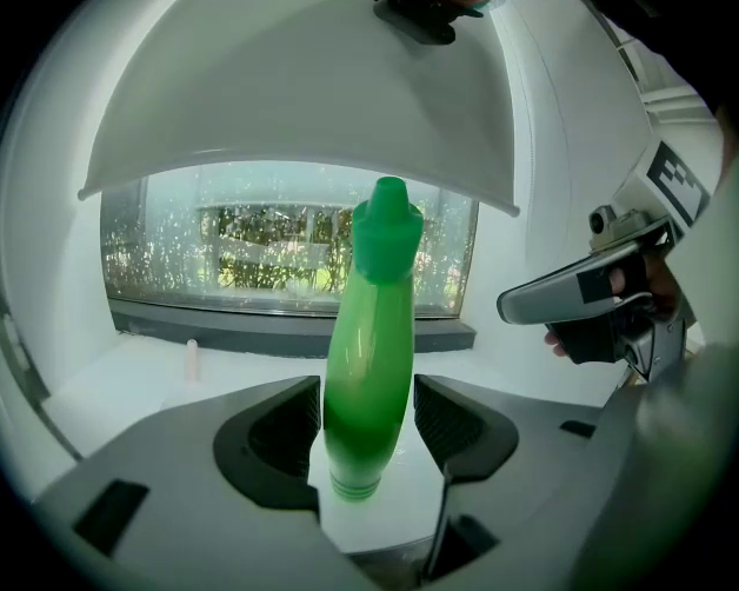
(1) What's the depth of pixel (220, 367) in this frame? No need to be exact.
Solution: 24 centimetres
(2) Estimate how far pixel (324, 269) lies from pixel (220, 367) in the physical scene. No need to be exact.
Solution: 30 centimetres
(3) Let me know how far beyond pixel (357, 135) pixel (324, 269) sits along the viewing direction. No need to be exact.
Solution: 24 centimetres
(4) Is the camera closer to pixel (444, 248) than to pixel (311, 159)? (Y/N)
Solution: N
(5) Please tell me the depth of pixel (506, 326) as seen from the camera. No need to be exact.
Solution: 31 centimetres
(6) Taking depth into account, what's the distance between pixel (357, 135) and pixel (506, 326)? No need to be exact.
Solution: 43 centimetres
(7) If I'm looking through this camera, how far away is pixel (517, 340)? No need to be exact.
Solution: 28 centimetres
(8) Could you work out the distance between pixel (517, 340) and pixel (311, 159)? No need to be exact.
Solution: 46 centimetres
